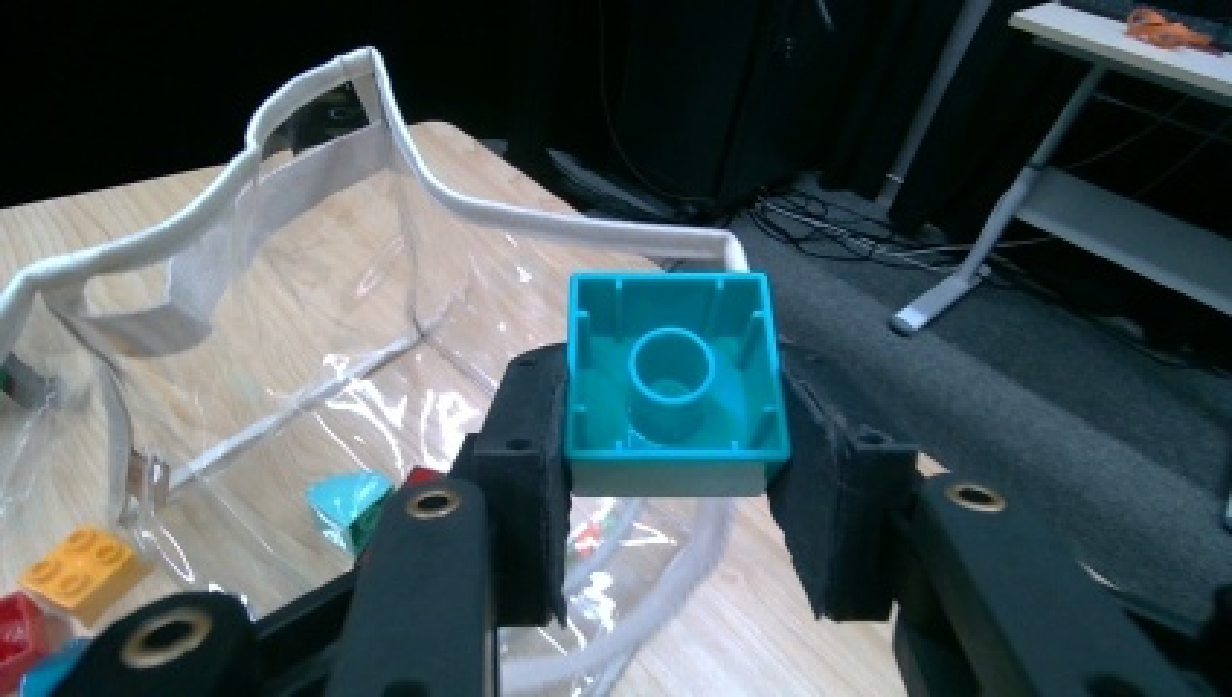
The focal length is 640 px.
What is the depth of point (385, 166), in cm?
32.9
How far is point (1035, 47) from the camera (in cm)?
154.7
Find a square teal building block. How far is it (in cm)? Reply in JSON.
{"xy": [681, 454], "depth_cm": 8.8}
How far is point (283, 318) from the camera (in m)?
0.436
